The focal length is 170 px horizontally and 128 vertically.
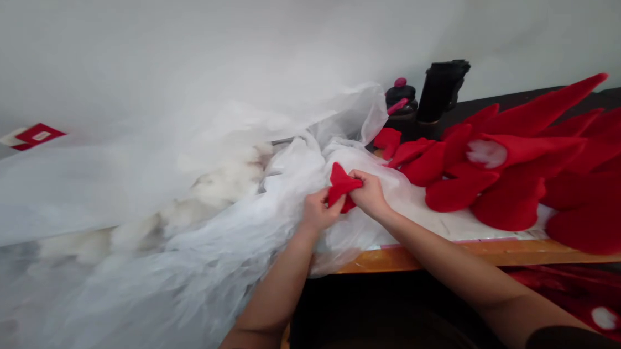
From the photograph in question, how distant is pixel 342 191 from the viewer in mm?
307

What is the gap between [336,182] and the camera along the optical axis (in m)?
0.315

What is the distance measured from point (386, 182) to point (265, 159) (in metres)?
0.349

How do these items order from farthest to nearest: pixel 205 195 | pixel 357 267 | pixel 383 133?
1. pixel 383 133
2. pixel 205 195
3. pixel 357 267

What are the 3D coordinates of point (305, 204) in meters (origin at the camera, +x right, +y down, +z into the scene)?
(-0.008, 0.072, 0.321)

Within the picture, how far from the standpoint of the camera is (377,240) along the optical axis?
0.331 m

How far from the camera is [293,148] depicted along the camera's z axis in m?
0.427

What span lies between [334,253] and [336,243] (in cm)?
2.4

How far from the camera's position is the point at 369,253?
1.054 feet

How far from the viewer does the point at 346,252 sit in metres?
0.321

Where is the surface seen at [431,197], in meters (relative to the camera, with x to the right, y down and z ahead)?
(0.248, 0.061, 0.345)

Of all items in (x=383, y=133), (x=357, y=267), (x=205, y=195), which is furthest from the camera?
(x=383, y=133)

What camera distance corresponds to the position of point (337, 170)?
0.342m

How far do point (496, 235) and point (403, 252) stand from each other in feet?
0.557

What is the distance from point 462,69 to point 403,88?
0.127 metres

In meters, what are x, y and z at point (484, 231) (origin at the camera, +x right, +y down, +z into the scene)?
(0.318, 0.138, 0.302)

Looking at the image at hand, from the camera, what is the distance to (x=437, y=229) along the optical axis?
319 mm

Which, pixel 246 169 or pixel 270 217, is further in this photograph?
pixel 246 169

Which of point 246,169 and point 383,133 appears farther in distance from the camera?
point 383,133

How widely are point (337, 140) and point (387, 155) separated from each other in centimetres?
14.3

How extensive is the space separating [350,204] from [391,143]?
0.974 feet

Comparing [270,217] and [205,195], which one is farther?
[205,195]

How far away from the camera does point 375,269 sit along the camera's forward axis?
12.18 inches
